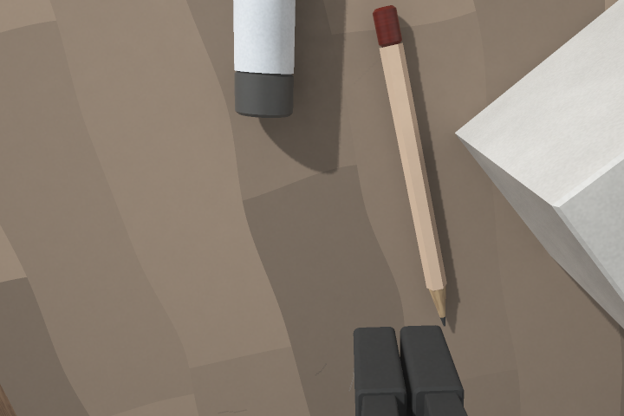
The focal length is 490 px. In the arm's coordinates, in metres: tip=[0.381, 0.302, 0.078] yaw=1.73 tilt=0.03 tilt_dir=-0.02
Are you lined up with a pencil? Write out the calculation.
Pencil: at (411, 152)
Spot straight below the gripper: (376, 230)
Offset right in the image ≈ 0.011 m
Offset up in the image ≈ 0.031 m
Image right, in the arm's axes = (cos(yaw), sin(yaw)) = (cos(1.73), sin(1.73)) = (-0.159, 0.987)
Image up, in the arm's axes = (-sin(yaw), cos(yaw)) = (-0.987, -0.159)
Move = offset right × image right + offset up × image up = 0.011 × (-0.159, 0.987) + 0.031 × (-0.987, -0.159) = (-0.032, 0.006) m
New position = tip + move = (0.381, 0.302) + (-0.032, 0.006) = (0.349, 0.308) m
Distance to move = √((-0.032)² + 0.006²) = 0.033 m
Lined up (within 0.02 m)? 0.033 ≥ 0.02, so no
